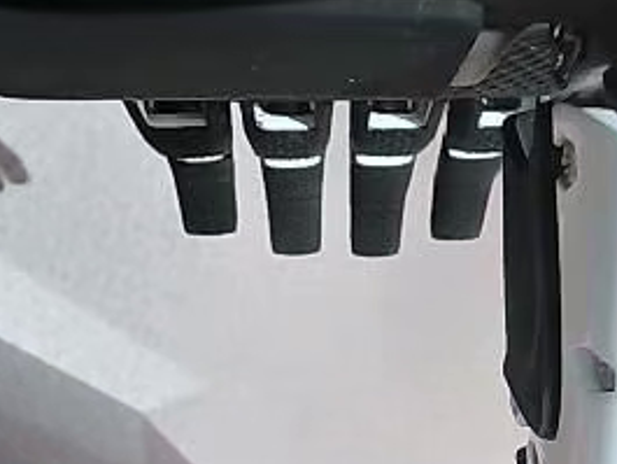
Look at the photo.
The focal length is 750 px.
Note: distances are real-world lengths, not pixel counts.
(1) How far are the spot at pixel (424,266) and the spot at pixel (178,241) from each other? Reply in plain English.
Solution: The spot at pixel (424,266) and the spot at pixel (178,241) sit about 0.332 metres from each other.
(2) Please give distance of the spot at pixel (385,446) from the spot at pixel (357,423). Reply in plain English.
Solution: Straight-line distance, the spot at pixel (385,446) to the spot at pixel (357,423): 0.062 metres.
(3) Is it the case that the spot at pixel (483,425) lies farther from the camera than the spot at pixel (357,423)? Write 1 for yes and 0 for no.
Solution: 1
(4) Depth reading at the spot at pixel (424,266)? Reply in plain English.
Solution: The camera sees the spot at pixel (424,266) at a depth of 0.905 metres.
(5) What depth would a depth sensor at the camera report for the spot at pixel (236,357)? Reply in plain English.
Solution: The spot at pixel (236,357) has a depth from the camera of 0.752 metres.
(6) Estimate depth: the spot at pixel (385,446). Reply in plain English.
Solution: In this image, the depth of the spot at pixel (385,446) is roughly 0.899 metres.
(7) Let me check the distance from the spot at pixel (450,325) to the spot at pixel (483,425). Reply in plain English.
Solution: The spot at pixel (483,425) lies at a distance from the spot at pixel (450,325) of about 0.172 metres.
